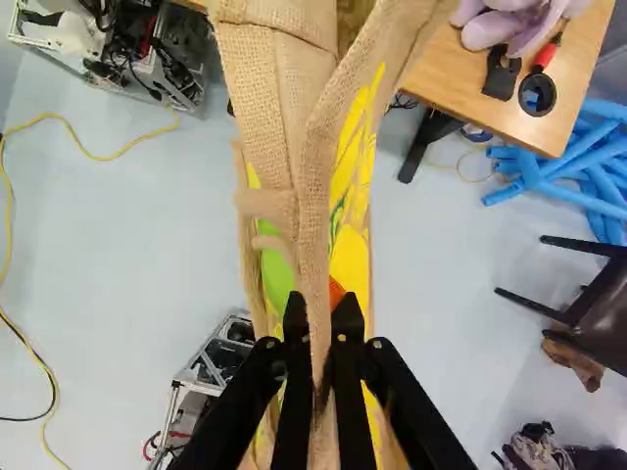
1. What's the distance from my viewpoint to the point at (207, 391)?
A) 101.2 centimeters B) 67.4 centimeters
B
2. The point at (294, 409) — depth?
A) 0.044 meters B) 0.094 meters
B
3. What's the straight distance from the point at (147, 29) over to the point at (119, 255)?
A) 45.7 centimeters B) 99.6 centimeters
B
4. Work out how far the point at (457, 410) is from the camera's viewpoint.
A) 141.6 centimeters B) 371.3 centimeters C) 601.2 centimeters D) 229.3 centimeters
A
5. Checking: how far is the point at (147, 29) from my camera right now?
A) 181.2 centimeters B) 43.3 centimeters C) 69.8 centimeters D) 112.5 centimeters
C
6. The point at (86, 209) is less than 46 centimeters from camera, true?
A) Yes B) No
B
